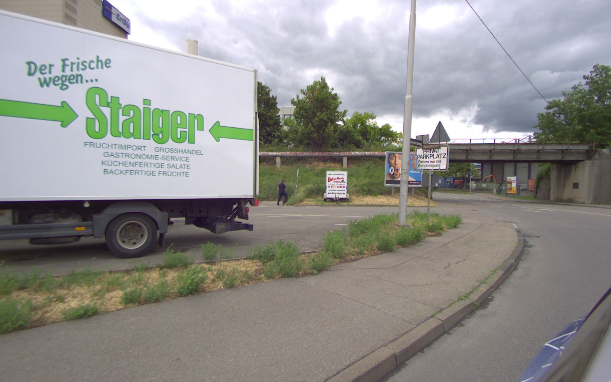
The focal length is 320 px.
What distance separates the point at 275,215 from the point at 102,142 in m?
8.46

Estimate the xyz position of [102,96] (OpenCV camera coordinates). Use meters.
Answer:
(-3.22, -1.41, 5.11)

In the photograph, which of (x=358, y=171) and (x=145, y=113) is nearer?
(x=145, y=113)

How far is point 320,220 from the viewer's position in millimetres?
11659

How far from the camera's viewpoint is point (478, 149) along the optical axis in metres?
34.8

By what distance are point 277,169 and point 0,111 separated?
91.5 ft

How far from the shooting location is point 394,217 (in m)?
9.71

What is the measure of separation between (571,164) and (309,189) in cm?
3089

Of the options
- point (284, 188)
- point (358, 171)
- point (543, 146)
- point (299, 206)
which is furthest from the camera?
point (543, 146)

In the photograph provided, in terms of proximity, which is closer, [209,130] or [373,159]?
[209,130]

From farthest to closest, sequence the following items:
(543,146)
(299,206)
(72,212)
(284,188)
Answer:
(543,146) → (284,188) → (299,206) → (72,212)

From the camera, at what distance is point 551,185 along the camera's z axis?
39856mm

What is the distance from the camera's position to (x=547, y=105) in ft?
135

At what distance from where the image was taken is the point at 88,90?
4995 millimetres

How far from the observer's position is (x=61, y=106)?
4807 mm

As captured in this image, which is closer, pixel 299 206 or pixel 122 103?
pixel 122 103

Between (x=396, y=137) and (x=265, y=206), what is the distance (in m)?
31.8

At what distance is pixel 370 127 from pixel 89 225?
42039mm

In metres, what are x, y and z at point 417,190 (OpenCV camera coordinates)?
(10.29, 0.30, 27.94)

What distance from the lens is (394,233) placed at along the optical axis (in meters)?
7.76

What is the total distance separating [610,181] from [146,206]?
137ft

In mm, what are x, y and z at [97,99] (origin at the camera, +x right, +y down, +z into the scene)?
(-3258, -1349, 5055)

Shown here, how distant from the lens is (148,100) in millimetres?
5479
